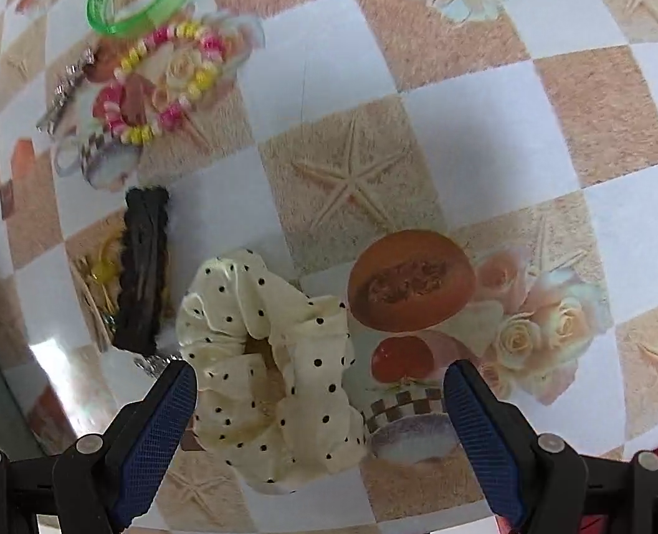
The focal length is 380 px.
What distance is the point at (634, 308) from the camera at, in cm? Depth: 13.7 cm.
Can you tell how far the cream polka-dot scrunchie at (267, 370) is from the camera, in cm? Looks like 14.8 cm.
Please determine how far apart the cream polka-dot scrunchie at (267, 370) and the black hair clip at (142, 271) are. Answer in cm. Approximately 7.9 cm.
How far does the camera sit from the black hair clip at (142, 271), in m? About 0.170 m.
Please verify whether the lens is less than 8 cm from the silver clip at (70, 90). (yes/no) no
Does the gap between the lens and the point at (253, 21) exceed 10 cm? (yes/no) yes
